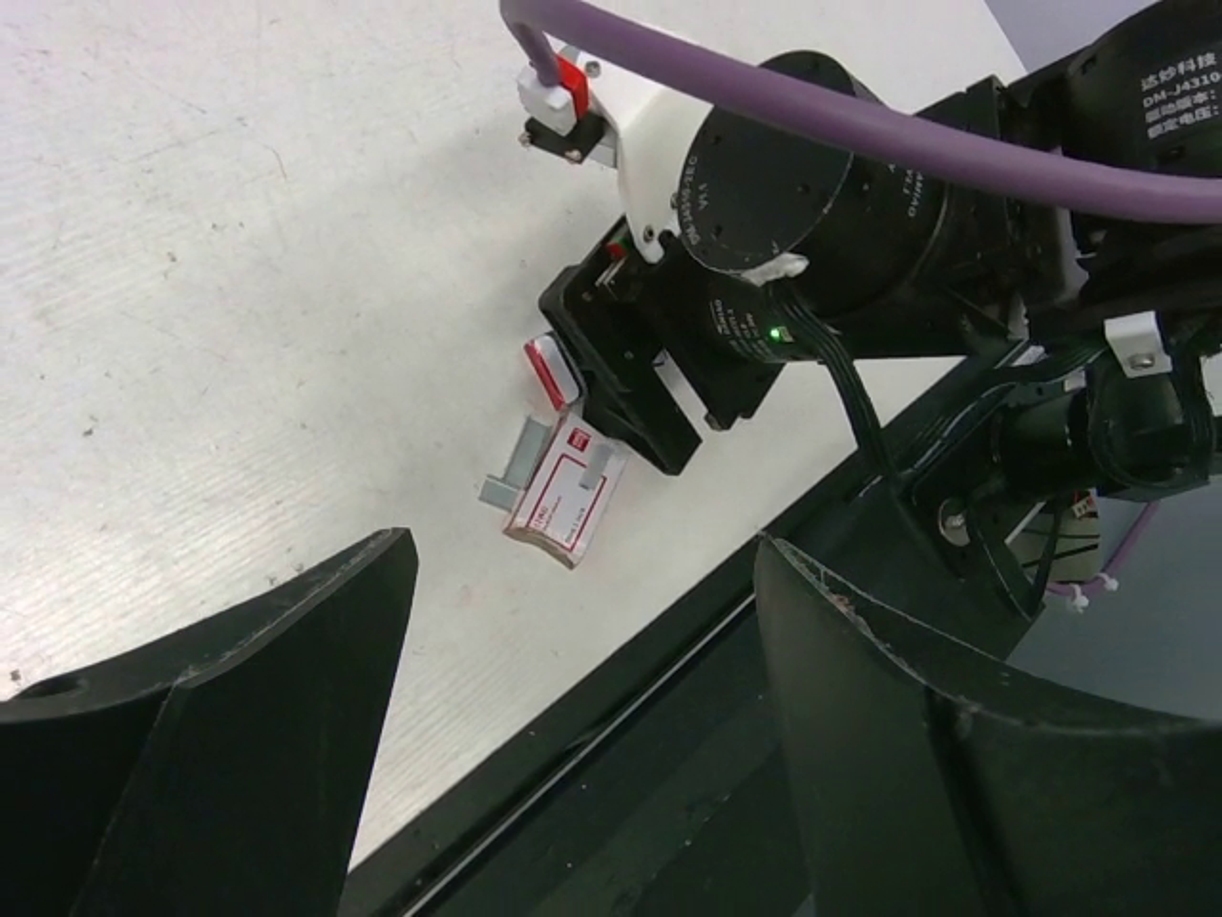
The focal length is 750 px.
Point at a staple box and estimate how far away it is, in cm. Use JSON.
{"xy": [571, 503], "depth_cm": 38.1}
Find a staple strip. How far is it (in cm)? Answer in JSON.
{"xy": [516, 465], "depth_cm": 37.3}
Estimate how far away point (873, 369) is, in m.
0.475
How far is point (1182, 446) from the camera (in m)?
0.364
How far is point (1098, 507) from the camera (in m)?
0.535
